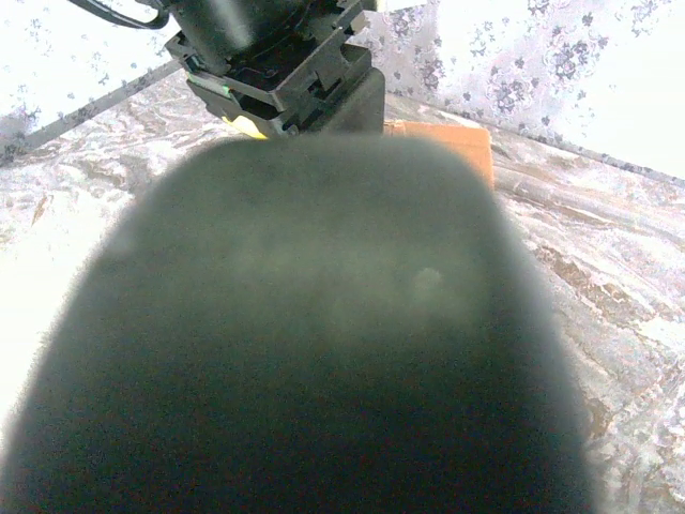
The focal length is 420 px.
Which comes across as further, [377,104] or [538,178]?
[538,178]

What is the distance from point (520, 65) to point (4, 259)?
653mm

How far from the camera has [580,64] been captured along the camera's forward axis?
19.98 inches

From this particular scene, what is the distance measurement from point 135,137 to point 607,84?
2.021 ft

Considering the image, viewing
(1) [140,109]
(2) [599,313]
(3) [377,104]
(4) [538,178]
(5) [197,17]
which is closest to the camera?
(5) [197,17]

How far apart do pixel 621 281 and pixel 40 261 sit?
598 millimetres

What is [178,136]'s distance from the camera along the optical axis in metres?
0.576

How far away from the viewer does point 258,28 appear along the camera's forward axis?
0.170 meters

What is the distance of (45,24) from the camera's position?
56.5 cm

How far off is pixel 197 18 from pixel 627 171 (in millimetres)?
554

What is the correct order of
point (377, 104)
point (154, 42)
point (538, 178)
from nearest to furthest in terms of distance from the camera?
1. point (377, 104)
2. point (538, 178)
3. point (154, 42)

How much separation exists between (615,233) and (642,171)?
153 mm

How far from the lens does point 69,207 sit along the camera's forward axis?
48.6 cm

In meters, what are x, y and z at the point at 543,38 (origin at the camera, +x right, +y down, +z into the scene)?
(0.246, -0.271, 0.511)

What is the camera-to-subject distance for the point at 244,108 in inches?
7.40

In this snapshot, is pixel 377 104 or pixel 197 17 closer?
pixel 197 17

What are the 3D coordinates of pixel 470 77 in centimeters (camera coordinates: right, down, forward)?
(18.1, -25.7, 59.4)

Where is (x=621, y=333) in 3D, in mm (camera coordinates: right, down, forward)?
(254, 70, 380)

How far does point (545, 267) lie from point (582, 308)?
0.180 feet

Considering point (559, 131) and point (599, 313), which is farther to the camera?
point (559, 131)

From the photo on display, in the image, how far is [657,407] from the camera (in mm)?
336

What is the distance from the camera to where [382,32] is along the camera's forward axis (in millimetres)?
623

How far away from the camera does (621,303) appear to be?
0.400 metres
